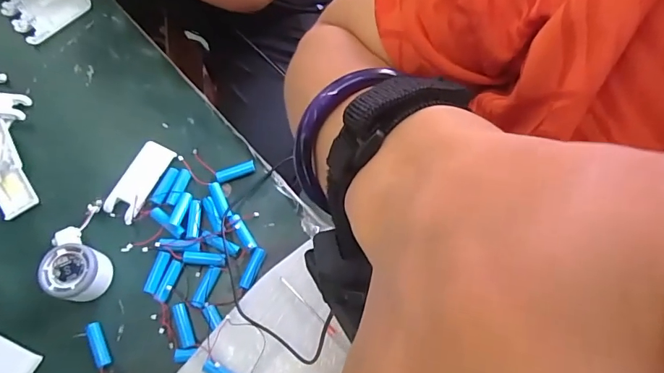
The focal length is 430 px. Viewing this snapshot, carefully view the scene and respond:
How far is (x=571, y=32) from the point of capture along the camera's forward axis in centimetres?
13.7

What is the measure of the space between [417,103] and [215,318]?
0.428 meters

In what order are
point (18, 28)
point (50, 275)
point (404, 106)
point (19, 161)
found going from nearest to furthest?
point (404, 106)
point (50, 275)
point (19, 161)
point (18, 28)

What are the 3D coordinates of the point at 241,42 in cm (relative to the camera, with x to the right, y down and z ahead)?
(-16.6, -26.6, 78.7)

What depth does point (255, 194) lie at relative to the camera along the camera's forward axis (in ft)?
1.813

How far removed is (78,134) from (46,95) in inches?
3.04

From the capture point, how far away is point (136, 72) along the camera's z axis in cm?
60.9

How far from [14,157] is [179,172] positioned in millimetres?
205

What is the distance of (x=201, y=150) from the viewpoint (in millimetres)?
574

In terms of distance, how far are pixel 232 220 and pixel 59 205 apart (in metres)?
0.223

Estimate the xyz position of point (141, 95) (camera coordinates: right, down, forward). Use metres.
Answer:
(-0.268, -0.129, 0.601)

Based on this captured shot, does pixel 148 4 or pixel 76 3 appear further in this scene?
pixel 148 4

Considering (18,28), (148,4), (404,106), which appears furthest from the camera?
(148,4)

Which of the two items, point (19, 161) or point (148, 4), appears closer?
point (19, 161)

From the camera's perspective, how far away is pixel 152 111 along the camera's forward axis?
1.943 ft

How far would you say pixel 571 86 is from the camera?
140 mm

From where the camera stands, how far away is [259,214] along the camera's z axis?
54.1cm

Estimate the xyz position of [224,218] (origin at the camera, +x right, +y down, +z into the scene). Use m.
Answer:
(-0.132, 0.040, 0.528)

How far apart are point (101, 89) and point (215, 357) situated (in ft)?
1.337

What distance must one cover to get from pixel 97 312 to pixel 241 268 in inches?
6.78

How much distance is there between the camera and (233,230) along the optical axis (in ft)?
1.722

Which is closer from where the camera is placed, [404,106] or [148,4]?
[404,106]

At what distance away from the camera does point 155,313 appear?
1.636ft
